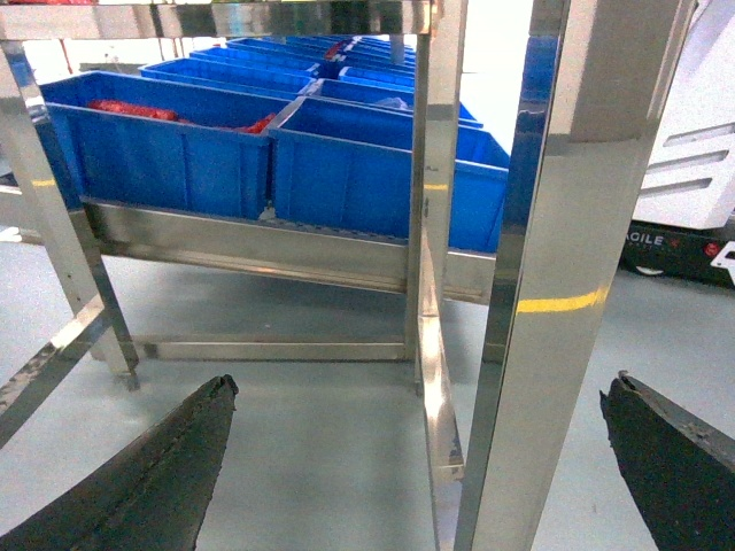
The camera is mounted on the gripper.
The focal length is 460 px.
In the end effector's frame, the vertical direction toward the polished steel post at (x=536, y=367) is down.
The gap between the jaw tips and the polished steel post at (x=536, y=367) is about 119 millimetres.
